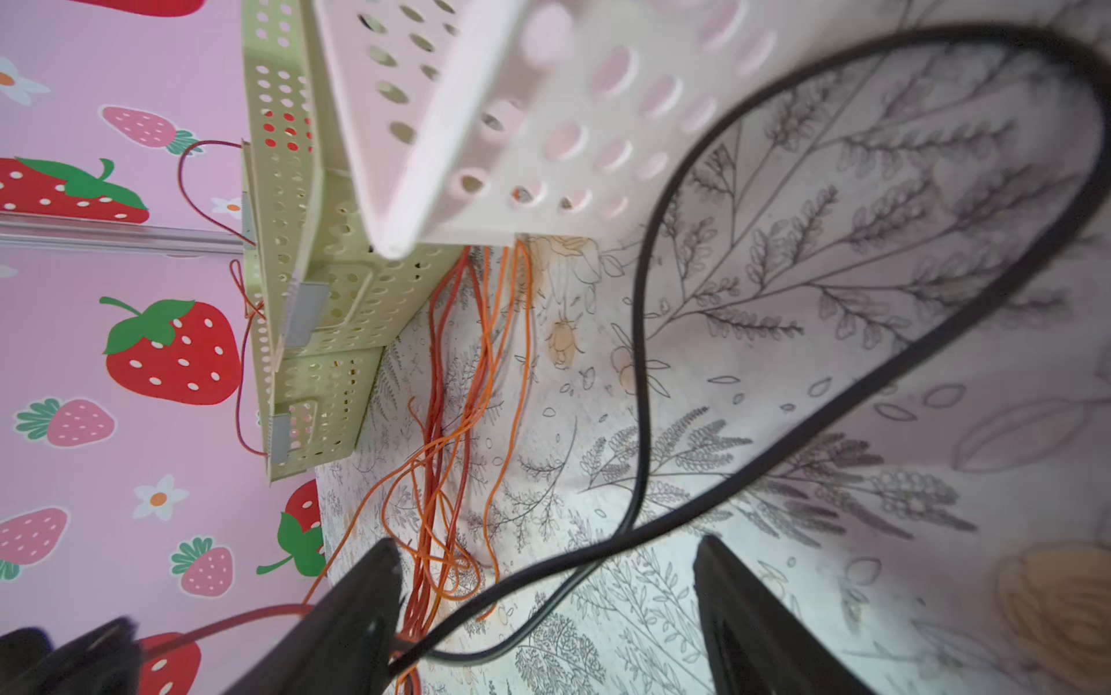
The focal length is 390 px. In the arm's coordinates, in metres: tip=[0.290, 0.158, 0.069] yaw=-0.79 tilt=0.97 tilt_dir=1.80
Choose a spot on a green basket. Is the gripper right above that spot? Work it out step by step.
Green basket: pixel (314, 382)
Where the gripper would land: (673, 498)
Gap right in the image ≈ -0.304 m
Gap up in the image ≈ 0.011 m
Image right, in the arm's axes = (cos(yaw), sin(yaw)) = (cos(-0.79), sin(-0.79)) = (0.704, -0.710)
Image up, in the arm's axes = (-sin(yaw), cos(yaw)) = (0.710, 0.704)
Move = gap right * image right + gap up * image up = -0.304 * (0.704, -0.710) + 0.011 * (0.710, 0.704) = (-0.206, 0.224) m
New position = tip + move = (0.290, 0.158) + (-0.206, 0.224) = (0.084, 0.382) m
Length of the move = sqrt((-0.206)^2 + 0.224^2) = 0.304 m
Lined up (within 0.02 m)? 0.304 >= 0.02, so no
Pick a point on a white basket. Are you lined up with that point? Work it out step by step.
White basket: pixel (565, 109)
Where the gripper would land: (673, 498)
Gap right in the image ≈ 0.020 m (measured in the arm's xy plane; from this camera angle, the point appears left of the landing spot)
Gap up in the image ≈ 0.090 m
Image right, in the arm's axes = (cos(yaw), sin(yaw)) = (cos(-0.79), sin(-0.79)) = (0.704, -0.710)
Image up, in the arm's axes = (-sin(yaw), cos(yaw)) = (0.710, 0.704)
Move = gap right * image right + gap up * image up = 0.020 * (0.704, -0.710) + 0.090 * (0.710, 0.704) = (0.078, 0.049) m
New position = tip + move = (0.290, 0.158) + (0.078, 0.049) = (0.368, 0.207) m
Length of the move = sqrt(0.078^2 + 0.049^2) = 0.092 m
Lined up (within 0.02 m)? 0.092 >= 0.02, so no
